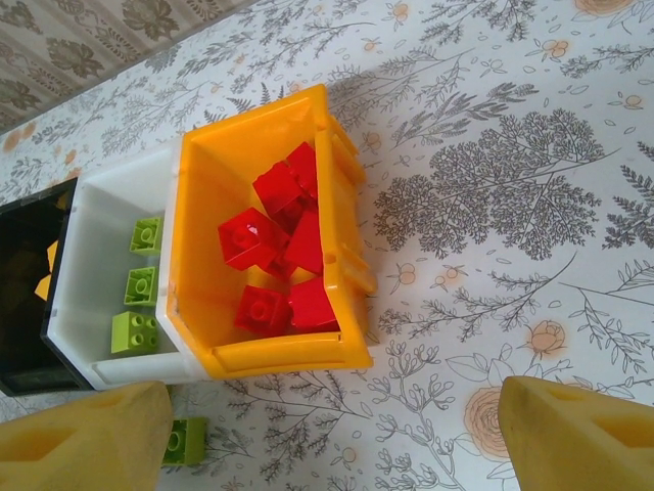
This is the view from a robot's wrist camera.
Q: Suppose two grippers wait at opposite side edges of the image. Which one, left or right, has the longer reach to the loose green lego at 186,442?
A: Right.
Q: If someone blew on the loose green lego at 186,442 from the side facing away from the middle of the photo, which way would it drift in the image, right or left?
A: Right.
